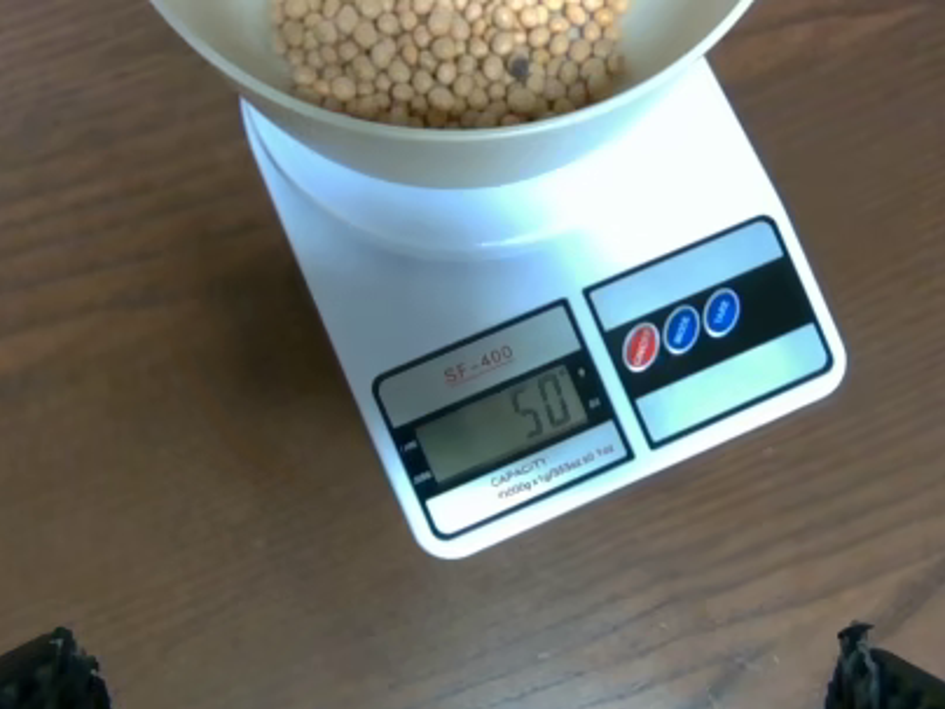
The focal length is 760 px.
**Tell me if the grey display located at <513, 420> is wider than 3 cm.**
no

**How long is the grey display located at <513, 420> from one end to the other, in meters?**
0.052

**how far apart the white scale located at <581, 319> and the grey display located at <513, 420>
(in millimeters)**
39

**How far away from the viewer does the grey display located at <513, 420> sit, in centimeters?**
24.1

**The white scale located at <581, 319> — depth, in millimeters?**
243

